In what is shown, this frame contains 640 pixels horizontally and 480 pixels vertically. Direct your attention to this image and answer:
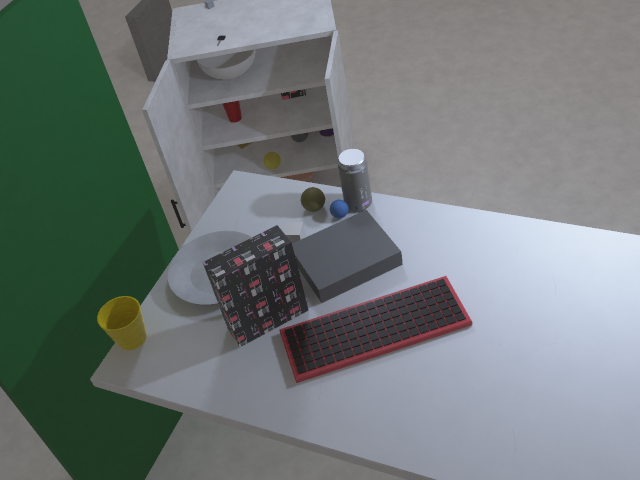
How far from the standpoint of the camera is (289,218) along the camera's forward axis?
70.73 inches

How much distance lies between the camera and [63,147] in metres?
1.792

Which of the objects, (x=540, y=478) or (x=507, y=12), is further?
(x=507, y=12)

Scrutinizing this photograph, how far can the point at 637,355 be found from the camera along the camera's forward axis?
4.611 ft

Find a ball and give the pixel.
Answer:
(312, 199)

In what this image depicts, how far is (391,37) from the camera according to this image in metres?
3.923

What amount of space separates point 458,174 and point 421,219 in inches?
57.45

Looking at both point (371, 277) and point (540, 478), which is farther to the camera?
point (371, 277)

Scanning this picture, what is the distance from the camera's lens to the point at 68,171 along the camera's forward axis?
1.822 meters

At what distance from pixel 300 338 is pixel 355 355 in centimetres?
11.8

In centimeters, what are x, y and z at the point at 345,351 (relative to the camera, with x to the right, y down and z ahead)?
(4.9, 21.3, 148.8)

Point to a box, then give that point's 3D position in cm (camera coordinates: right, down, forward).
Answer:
[257, 285], at (-11.8, 8.6, 147.4)

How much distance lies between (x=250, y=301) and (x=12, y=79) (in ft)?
2.261

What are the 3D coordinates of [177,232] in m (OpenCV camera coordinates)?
(-0.576, -0.030, 3.143)

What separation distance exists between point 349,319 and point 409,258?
0.689 feet

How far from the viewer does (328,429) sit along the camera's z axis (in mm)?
1394

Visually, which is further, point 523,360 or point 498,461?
point 523,360

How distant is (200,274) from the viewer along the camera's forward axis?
1.708m

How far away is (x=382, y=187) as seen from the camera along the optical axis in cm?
314.8
